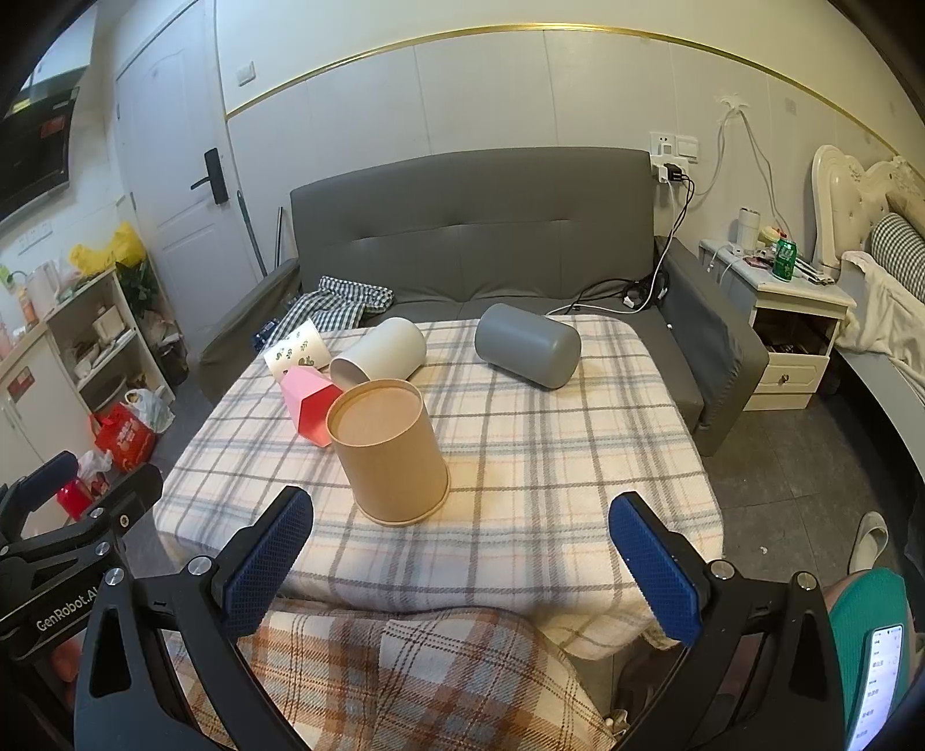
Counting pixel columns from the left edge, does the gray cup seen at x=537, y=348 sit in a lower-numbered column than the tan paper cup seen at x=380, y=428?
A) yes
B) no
B) no
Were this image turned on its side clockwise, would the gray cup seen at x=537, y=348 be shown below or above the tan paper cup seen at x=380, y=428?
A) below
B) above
A) below
